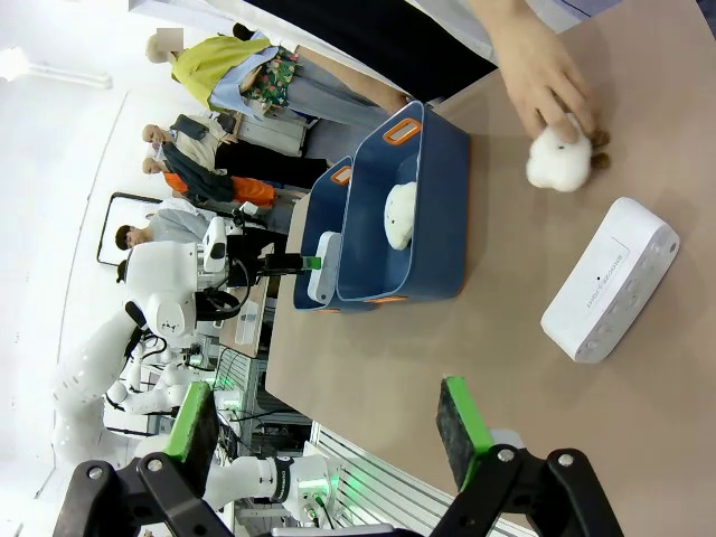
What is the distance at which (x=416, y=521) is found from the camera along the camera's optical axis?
716mm

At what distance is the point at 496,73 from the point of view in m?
0.571

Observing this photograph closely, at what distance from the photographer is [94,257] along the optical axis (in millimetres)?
3124

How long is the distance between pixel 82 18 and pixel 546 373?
409.5 centimetres

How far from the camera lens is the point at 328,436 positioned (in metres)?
1.088

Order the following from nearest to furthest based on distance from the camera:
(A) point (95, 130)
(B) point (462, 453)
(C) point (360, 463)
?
(B) point (462, 453)
(C) point (360, 463)
(A) point (95, 130)

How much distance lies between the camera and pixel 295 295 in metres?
0.792

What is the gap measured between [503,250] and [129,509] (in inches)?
19.22

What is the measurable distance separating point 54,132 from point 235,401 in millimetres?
3236

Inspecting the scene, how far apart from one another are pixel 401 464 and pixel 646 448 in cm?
39.0

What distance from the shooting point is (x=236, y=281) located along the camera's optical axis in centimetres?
65.0

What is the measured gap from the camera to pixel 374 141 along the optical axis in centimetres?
66.0

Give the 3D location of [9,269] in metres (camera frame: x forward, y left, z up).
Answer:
(2.691, 3.168, 0.066)

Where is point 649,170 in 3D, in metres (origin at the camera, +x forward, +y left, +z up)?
(0.316, -0.285, 0.104)

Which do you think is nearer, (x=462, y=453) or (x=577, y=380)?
(x=462, y=453)

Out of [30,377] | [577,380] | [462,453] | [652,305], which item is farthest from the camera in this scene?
[30,377]

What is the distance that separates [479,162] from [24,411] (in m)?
4.035

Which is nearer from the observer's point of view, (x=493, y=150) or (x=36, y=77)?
(x=493, y=150)

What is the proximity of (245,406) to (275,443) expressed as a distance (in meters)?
0.597

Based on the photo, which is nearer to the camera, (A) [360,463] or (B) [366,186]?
(B) [366,186]

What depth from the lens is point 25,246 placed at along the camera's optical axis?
279.3 centimetres

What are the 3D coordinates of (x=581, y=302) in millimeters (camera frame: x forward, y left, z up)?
(294, -180, -21)

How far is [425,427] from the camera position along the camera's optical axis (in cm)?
55.0
